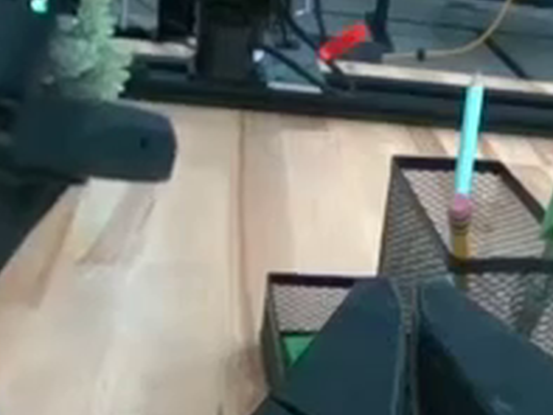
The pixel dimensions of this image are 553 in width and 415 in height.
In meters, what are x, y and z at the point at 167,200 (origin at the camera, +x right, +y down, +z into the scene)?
(-0.067, -0.005, 0.574)

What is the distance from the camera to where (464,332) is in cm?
8.8

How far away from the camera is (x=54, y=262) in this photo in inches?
19.32

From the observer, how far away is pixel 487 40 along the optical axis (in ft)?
14.101

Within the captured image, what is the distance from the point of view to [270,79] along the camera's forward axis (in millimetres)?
757

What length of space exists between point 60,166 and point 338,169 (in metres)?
0.326

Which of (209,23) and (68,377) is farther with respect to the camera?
(209,23)

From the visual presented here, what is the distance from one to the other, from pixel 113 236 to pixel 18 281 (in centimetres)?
7.0

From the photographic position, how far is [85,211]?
0.545 meters

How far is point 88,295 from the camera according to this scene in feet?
1.517

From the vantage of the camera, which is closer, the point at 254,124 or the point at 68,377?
the point at 68,377

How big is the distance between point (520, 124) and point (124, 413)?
503mm

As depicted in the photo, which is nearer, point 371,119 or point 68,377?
point 68,377

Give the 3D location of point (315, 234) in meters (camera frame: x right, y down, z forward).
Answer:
(0.025, 0.015, 0.555)

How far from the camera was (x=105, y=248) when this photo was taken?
50.9 cm

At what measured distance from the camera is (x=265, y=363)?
421 millimetres

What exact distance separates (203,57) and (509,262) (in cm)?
47.4

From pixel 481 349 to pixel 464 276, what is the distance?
0.244 meters

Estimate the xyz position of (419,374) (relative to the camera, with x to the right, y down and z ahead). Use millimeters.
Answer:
(15, 17, 92)

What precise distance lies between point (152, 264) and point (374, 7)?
4054 mm

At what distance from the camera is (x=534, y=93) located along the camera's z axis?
83.6cm
